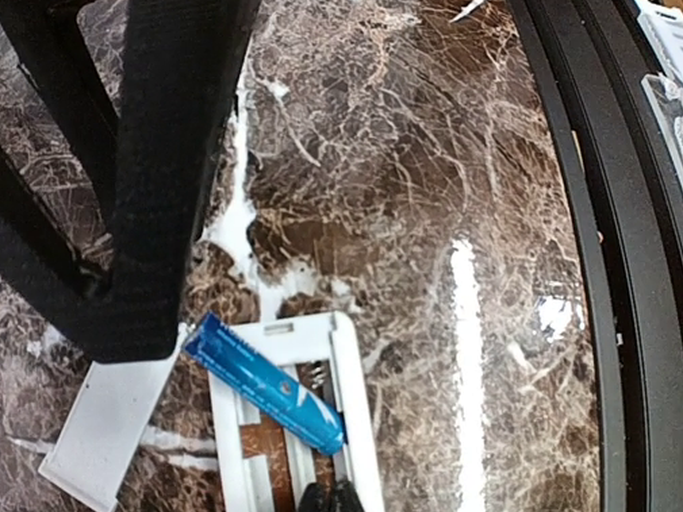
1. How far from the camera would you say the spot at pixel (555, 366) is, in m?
0.126 metres.
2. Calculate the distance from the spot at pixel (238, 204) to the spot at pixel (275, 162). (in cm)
It comes to 1.9 centimetres.
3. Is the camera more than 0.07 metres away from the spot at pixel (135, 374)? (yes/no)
Yes
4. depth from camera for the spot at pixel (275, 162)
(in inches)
Looks like 5.9 inches.
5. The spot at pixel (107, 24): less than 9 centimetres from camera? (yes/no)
No
